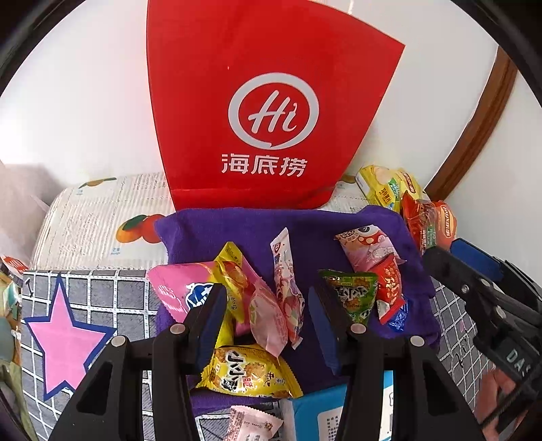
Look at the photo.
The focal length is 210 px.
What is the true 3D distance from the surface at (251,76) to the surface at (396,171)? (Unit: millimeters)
Roughly 346mm
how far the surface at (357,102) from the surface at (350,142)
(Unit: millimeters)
Roughly 52mm
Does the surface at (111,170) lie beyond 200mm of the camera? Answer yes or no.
Yes
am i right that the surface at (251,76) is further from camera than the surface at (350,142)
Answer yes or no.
No
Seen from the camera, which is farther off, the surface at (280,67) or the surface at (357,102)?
The surface at (357,102)
